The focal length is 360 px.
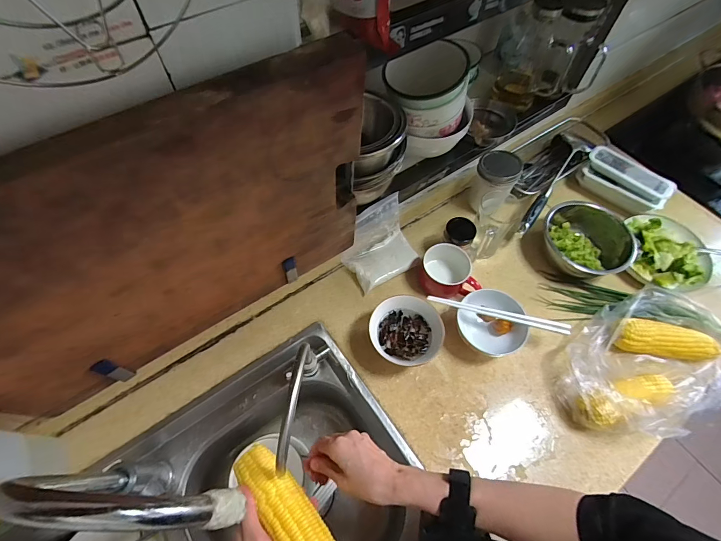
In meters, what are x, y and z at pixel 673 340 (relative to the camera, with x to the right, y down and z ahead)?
(0.538, 0.120, 0.624)

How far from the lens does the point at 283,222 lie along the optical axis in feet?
1.516

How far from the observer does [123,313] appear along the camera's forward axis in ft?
1.359

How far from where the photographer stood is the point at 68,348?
0.405m

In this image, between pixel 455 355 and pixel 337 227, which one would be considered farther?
pixel 455 355

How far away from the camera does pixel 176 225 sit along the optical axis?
35.8cm

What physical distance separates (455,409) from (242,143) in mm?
524

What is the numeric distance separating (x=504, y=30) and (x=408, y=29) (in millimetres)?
518

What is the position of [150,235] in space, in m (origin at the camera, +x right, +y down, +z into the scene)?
(-0.203, -0.034, 0.352)

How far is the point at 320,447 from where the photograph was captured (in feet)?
1.545

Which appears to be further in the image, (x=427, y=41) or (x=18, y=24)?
(x=427, y=41)

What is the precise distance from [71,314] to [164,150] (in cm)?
21.4

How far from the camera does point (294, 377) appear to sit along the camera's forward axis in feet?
1.290

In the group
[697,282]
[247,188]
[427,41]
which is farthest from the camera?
[697,282]

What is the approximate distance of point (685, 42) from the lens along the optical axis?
3.336ft

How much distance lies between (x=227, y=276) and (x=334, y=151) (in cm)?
21.6

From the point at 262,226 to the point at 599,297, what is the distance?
2.124ft

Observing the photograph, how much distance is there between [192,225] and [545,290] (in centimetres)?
64.9

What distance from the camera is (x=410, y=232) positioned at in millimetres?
790

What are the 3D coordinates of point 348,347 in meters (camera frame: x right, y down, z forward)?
(-0.023, 0.140, 0.667)

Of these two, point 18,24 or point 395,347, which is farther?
point 395,347

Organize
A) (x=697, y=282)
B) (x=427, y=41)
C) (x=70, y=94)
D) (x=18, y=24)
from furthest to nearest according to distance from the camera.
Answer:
(x=697, y=282) → (x=427, y=41) → (x=70, y=94) → (x=18, y=24)

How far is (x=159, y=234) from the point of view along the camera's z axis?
35.7 centimetres
